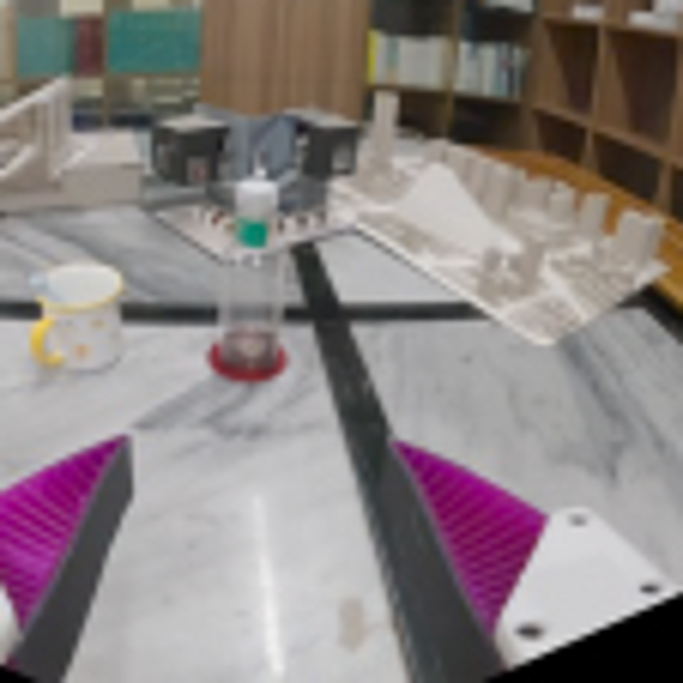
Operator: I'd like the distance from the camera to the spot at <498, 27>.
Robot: about 99.7 in
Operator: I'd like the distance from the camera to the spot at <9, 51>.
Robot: about 70.6 in
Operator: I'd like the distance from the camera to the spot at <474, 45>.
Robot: about 91.1 in
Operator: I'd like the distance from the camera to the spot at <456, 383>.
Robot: about 23.9 in
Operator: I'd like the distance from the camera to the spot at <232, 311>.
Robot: about 20.4 in
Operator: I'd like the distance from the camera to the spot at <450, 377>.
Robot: about 24.2 in
